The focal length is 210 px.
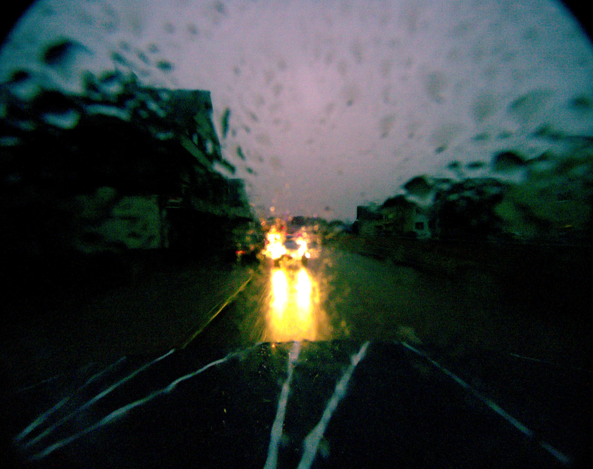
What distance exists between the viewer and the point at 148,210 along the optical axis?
999cm

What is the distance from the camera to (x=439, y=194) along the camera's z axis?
1308 inches

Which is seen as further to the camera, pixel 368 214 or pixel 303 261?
pixel 368 214

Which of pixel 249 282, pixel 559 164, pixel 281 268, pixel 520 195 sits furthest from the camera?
pixel 520 195

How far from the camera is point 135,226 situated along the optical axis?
32.6 ft

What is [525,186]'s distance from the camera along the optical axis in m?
21.2

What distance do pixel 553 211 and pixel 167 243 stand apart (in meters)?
31.1

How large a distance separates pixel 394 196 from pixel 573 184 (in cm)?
3057

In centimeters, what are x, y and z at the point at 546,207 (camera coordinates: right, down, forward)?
(2333, -276, 1952)

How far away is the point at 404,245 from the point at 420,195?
3319cm

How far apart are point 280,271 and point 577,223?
25.4m

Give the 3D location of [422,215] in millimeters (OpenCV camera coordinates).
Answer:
(22643, -3896, 37626)

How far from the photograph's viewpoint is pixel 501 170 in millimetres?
23119

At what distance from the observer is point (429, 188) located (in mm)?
35671

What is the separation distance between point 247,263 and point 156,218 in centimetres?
505

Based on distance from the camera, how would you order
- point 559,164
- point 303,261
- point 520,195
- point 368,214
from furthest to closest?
point 368,214
point 520,195
point 559,164
point 303,261

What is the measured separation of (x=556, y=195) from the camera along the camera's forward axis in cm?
1885

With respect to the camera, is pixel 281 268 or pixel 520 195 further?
pixel 520 195

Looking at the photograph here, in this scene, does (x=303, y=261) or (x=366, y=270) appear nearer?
(x=366, y=270)

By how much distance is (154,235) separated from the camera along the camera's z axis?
10049 mm

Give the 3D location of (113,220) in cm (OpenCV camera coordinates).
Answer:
(-871, -75, 985)

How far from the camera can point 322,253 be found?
16048 mm

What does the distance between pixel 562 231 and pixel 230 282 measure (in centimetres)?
3022
